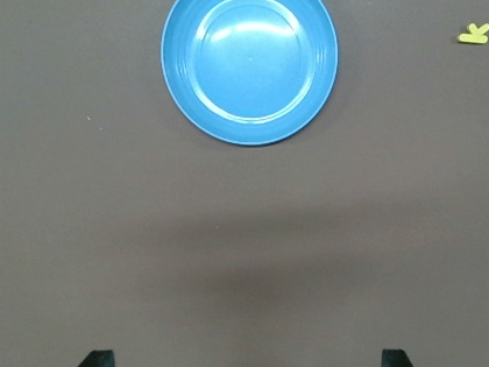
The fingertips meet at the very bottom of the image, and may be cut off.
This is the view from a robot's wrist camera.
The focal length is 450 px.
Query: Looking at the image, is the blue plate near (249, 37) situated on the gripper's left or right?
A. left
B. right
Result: A
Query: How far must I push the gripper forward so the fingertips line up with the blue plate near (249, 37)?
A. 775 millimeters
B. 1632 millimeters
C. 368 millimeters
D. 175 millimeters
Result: C
